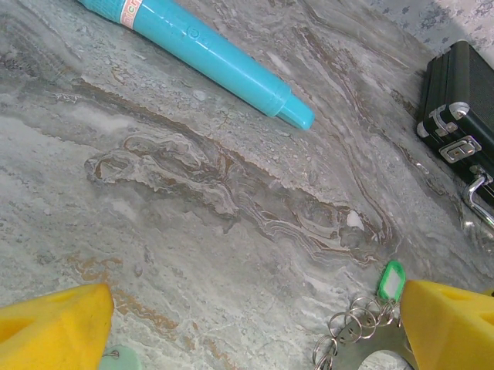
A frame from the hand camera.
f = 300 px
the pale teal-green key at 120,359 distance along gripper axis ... 0.032 meters
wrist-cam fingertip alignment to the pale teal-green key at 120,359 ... 0.070 meters left; 0.077 meters down
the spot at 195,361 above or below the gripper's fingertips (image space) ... below
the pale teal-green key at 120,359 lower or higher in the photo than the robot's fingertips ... lower
